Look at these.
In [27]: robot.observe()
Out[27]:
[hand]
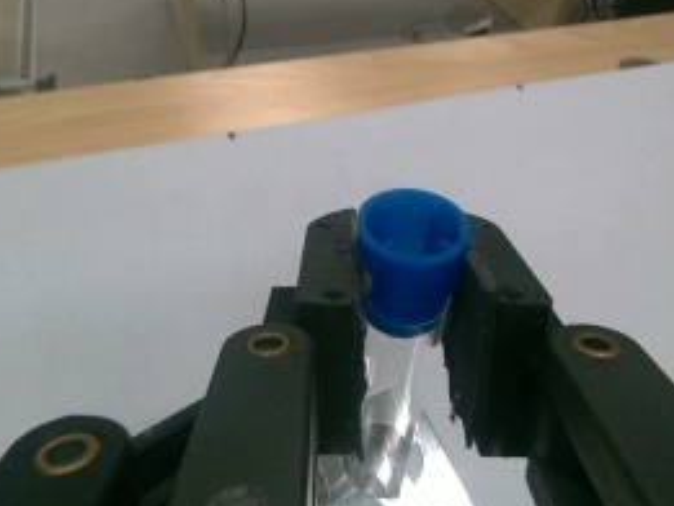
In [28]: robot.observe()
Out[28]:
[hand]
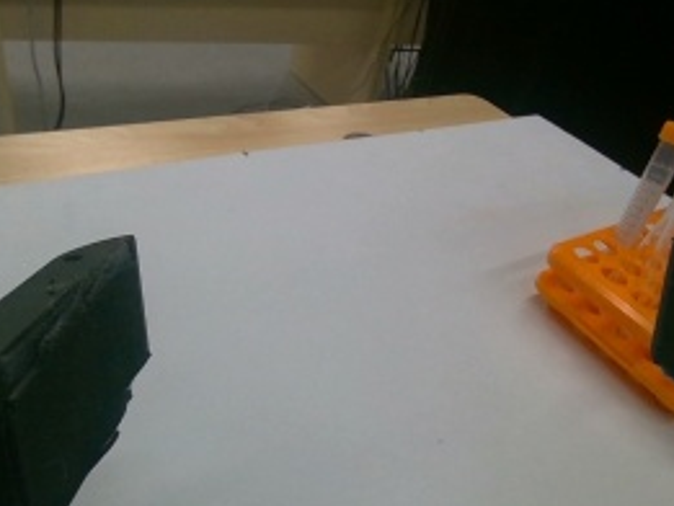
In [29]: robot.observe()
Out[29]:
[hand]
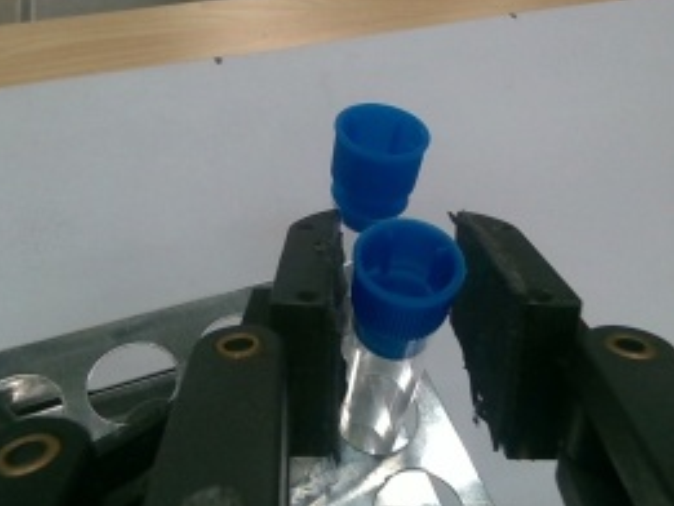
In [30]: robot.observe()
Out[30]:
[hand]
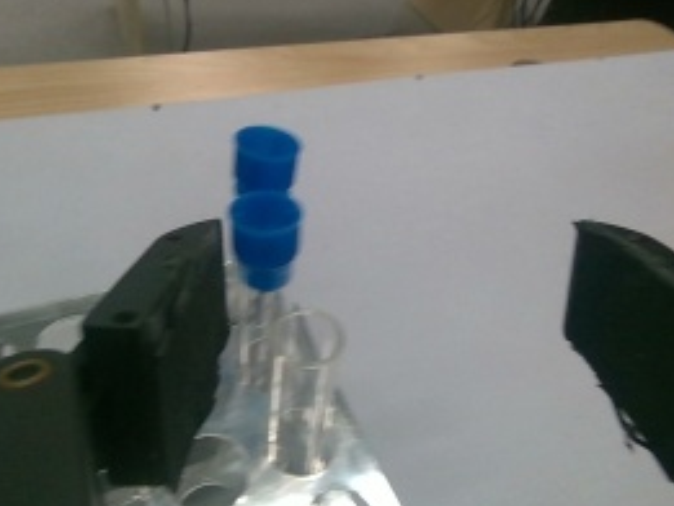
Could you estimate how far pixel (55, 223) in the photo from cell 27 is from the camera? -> Roughly 266mm.
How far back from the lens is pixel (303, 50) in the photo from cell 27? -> Roughly 1677mm.
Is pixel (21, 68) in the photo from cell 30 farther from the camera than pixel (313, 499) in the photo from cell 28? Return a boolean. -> True
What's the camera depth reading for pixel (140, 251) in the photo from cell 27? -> Roughly 258mm.
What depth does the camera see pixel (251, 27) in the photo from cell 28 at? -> Roughly 1687mm.
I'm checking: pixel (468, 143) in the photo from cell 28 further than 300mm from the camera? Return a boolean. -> True
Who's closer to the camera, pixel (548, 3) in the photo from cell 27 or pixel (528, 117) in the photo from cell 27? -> Pixel (528, 117) in the photo from cell 27.
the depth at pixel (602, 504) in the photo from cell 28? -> Roughly 275mm.
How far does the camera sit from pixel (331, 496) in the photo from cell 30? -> Roughly 132mm.
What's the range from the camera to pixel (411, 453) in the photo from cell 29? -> Roughly 103mm.
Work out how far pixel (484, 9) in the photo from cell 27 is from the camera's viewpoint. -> Roughly 1977mm.
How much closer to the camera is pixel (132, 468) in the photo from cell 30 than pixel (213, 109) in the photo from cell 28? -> 1865mm.
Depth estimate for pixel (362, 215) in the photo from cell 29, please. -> Roughly 86mm.
